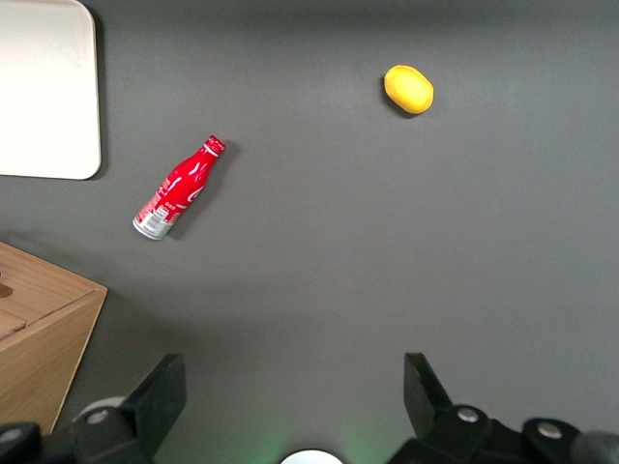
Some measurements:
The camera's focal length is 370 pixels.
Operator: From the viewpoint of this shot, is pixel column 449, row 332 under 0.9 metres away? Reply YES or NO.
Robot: YES
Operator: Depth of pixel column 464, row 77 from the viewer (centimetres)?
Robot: 57.6 centimetres
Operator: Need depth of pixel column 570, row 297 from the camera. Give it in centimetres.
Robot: 63.3 centimetres
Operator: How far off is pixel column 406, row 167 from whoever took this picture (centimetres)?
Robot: 60.0 centimetres
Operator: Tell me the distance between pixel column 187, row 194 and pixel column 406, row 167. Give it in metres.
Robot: 0.347 metres
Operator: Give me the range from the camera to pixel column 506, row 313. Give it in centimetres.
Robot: 63.8 centimetres
